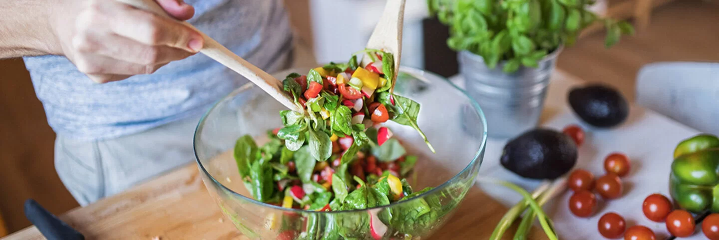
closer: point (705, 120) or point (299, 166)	point (299, 166)
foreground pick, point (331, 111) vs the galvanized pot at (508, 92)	point (331, 111)
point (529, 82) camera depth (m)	0.812
